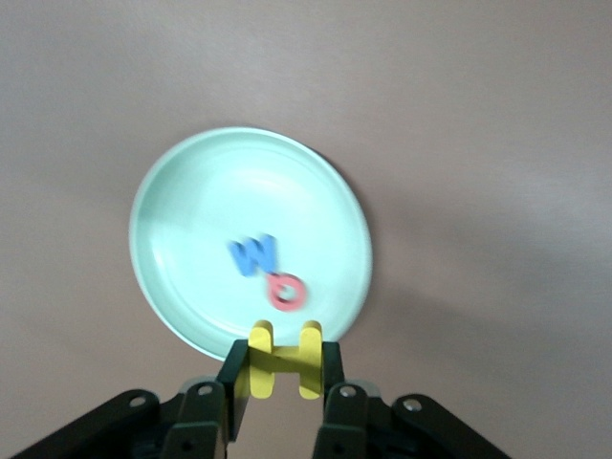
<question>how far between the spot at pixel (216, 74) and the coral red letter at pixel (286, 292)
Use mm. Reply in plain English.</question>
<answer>The vector from the spot at pixel (216, 74) to the coral red letter at pixel (286, 292) has a length of 187 millimetres.</answer>
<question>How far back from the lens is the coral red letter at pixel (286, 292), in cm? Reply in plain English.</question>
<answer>The camera sees the coral red letter at pixel (286, 292) at a depth of 32.0 centimetres.</answer>
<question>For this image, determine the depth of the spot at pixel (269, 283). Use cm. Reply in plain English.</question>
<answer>In camera coordinates, the spot at pixel (269, 283) has a depth of 31.7 centimetres.</answer>
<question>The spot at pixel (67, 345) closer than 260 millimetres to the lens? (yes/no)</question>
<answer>no</answer>
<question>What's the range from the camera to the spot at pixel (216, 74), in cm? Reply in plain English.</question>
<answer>From the lens, the spot at pixel (216, 74) is about 29.3 centimetres away.</answer>
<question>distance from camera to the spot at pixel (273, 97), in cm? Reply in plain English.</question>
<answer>The camera sees the spot at pixel (273, 97) at a depth of 29.0 centimetres.</answer>
